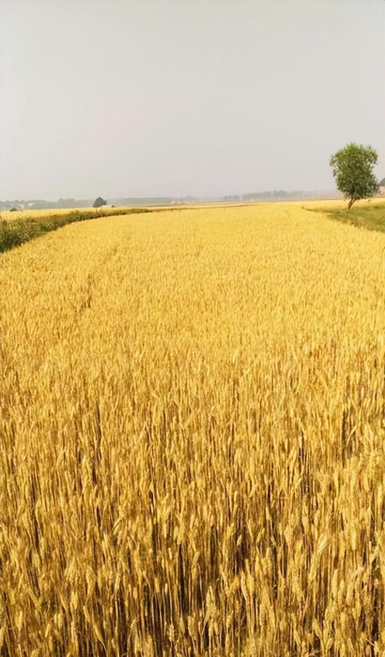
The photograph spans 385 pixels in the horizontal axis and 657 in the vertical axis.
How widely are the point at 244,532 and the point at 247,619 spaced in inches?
22.7

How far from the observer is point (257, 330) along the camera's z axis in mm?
4648

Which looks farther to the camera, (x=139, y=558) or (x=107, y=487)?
(x=107, y=487)

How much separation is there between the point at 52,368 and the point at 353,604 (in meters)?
2.82

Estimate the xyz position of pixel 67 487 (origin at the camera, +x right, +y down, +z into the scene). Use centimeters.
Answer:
(-59, 75, 233)

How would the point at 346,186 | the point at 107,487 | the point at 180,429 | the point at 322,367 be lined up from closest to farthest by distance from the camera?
the point at 107,487 < the point at 180,429 < the point at 322,367 < the point at 346,186

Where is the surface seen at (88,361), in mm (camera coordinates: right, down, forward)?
(-828, 262, 3953)

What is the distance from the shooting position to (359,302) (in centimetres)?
593

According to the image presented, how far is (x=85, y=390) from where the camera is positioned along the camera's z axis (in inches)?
135

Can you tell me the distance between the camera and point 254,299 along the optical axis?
6.15 metres

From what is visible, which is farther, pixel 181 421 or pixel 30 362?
pixel 30 362

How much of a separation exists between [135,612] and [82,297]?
18.6ft

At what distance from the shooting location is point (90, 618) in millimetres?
1466

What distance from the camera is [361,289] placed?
22.7 feet

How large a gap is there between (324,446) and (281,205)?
7065cm

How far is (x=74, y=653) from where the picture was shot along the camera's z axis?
1461 mm

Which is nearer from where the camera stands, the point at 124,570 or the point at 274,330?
the point at 124,570

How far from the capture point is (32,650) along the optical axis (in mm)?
1547

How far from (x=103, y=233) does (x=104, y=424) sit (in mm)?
21136

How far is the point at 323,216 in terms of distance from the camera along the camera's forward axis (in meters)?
33.7

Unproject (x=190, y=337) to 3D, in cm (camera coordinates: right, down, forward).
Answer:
(-2, 8, 451)

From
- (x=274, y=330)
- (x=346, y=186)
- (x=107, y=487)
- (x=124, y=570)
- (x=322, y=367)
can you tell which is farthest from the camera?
(x=346, y=186)

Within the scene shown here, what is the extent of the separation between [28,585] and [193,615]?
53 centimetres
